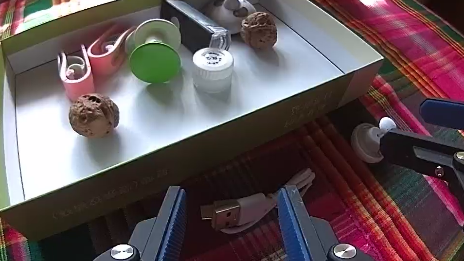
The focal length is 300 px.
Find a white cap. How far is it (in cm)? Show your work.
Position in the image: (212, 69)
Endpoints: (211, 94), (213, 46)
Size in pixels = √((213 − 211)² + (94 − 46)²) = 48 px
Real size ≈ 3.2 cm
Depth = focal length × real size ÷ size in pixels = 300 × 3.2 ÷ 48 = 20.0 cm
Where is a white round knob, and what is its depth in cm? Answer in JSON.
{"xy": [368, 139], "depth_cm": 16.5}
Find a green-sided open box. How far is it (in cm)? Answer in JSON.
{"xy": [179, 171], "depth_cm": 14.1}
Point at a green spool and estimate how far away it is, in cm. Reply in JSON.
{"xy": [154, 61], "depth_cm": 18.3}
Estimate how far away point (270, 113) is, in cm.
15.2
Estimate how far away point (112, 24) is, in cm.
21.5
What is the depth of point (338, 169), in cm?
16.8
